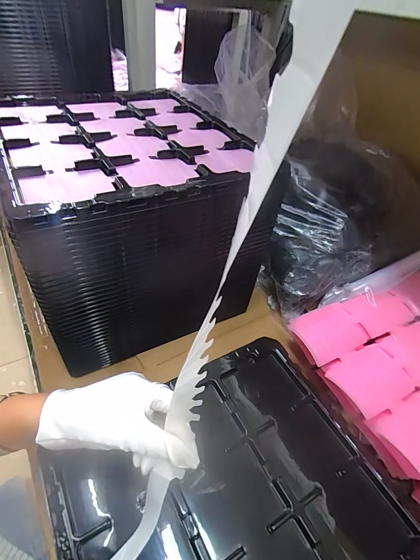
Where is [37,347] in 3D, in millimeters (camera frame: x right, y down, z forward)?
(-297, 116, 479)

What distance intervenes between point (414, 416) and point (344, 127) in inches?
22.41

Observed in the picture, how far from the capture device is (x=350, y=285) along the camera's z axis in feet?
1.67

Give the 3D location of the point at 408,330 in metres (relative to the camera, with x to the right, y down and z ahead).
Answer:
(0.298, 0.077, 0.461)

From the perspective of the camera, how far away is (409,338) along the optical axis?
1.482 feet

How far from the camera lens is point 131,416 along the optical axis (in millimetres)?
255

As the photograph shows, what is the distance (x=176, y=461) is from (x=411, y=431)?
0.29 m

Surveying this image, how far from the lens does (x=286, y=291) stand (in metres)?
0.52

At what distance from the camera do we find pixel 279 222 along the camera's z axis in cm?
53.1

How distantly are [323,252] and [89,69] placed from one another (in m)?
0.95

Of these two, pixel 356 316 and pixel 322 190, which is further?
pixel 322 190

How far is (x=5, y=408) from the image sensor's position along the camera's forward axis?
0.27 metres

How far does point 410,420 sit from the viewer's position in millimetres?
366

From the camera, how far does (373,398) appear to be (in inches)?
15.18

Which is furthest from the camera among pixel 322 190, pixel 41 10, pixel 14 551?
pixel 41 10

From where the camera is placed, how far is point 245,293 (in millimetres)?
561

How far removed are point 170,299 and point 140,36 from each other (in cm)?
79.5

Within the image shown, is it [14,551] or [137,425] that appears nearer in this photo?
[137,425]

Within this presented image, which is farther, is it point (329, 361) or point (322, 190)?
point (322, 190)

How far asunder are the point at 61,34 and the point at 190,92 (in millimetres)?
396

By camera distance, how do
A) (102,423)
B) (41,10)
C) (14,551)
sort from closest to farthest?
(102,423) → (14,551) → (41,10)

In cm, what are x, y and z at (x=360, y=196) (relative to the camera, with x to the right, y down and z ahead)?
(24.3, -13.4, 50.2)

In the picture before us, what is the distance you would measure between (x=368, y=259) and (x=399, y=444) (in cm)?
28.5
